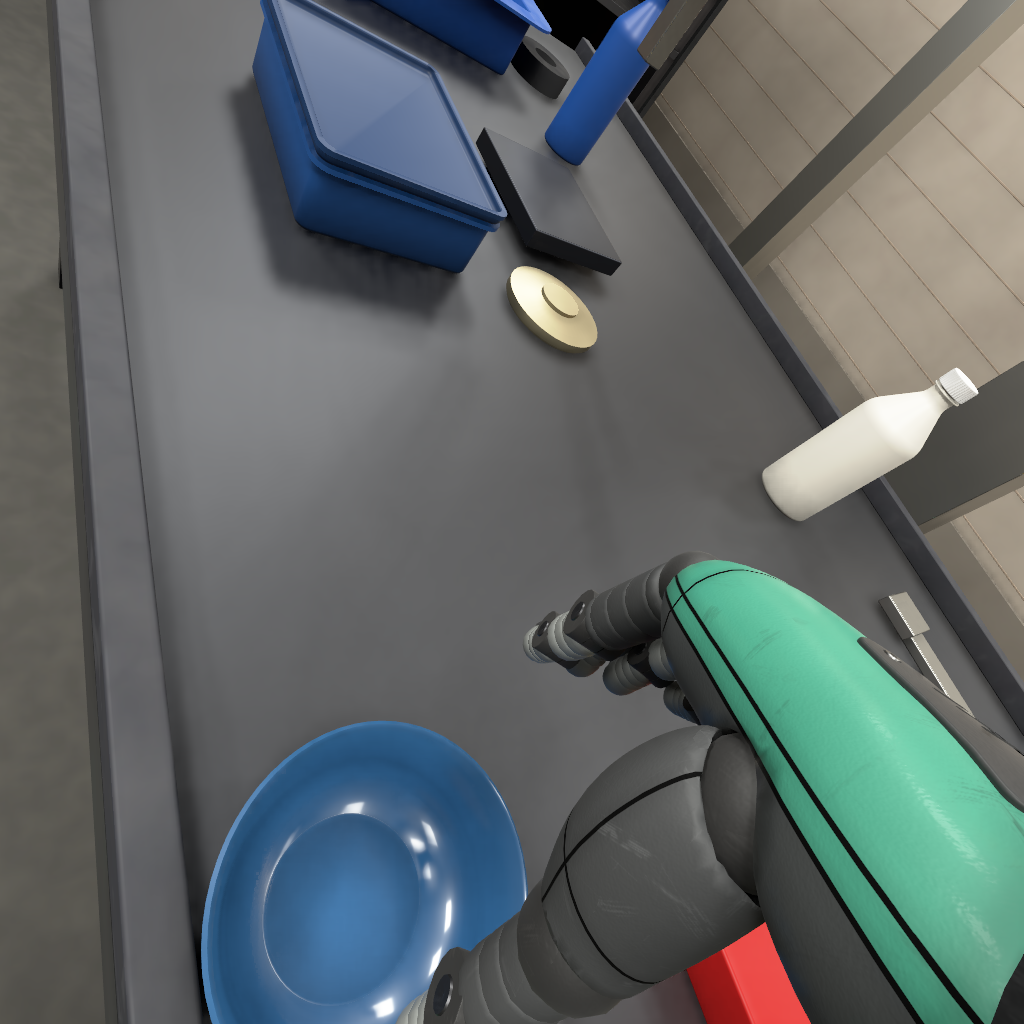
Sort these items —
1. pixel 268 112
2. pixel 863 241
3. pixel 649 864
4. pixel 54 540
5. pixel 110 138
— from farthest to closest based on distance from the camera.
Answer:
pixel 863 241, pixel 54 540, pixel 268 112, pixel 110 138, pixel 649 864

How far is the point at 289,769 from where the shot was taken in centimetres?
22.7

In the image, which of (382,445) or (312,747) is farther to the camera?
(382,445)

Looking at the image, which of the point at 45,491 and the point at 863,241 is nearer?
the point at 45,491

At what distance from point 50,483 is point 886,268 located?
140.51 inches

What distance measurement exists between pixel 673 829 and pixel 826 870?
23 millimetres

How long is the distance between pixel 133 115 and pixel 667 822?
562 mm

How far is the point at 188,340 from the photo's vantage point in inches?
14.11

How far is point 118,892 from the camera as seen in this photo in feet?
0.64

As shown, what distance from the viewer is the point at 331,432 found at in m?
0.38

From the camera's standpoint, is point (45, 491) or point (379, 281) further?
point (45, 491)

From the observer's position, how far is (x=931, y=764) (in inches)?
2.86

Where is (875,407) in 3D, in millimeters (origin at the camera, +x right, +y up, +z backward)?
(367, 105, -605)

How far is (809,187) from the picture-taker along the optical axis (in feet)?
7.01

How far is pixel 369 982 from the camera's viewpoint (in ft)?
0.78

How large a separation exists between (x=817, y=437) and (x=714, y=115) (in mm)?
4065

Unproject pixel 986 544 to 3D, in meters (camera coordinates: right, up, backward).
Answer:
(2.171, -0.149, -2.745)

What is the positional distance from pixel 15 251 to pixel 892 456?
1.66m

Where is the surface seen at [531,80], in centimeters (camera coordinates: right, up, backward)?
(3.3, 71.9, -100.0)

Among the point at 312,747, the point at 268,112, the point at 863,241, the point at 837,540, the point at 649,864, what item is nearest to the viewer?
the point at 649,864

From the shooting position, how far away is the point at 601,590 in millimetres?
448

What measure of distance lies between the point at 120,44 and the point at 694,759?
2.104 feet

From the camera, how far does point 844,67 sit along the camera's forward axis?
10.463ft
